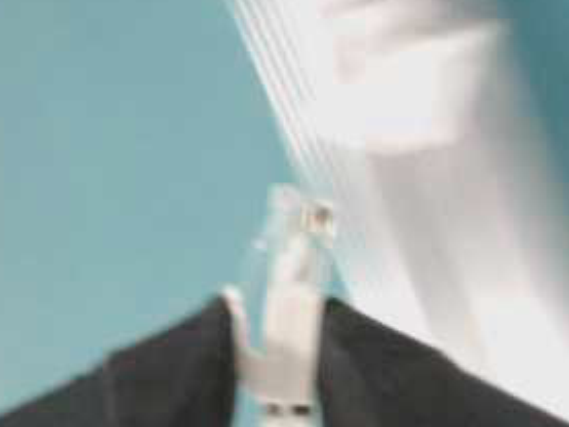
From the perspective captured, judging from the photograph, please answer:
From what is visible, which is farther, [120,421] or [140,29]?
[140,29]

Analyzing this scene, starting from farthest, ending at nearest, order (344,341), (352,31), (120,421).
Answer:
(352,31), (344,341), (120,421)

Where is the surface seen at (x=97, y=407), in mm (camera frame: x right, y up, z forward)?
(-14, -15, 102)

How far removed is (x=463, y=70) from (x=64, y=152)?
0.074 meters

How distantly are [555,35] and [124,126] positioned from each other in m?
0.080

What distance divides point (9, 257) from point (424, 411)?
154 millimetres

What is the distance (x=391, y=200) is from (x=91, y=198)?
0.055 meters

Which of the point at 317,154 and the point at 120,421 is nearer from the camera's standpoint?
the point at 120,421

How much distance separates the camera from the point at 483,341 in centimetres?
24.8

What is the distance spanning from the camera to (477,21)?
243 millimetres

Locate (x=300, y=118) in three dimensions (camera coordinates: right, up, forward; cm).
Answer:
(0.3, 1.7, 24.6)

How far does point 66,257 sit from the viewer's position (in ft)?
0.807

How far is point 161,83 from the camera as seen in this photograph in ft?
0.802

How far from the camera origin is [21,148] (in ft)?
0.804

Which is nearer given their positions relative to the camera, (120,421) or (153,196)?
(120,421)

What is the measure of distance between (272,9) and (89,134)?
1.58 inches

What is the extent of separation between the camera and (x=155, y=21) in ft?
0.800

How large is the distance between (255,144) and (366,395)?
0.139m

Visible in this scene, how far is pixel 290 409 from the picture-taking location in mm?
158

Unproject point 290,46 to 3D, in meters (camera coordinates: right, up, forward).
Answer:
(0.001, 0.030, 0.244)

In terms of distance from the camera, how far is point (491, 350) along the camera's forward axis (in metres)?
0.248

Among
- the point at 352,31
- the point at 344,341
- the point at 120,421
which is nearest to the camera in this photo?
the point at 120,421

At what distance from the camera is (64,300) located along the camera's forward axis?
0.246 meters
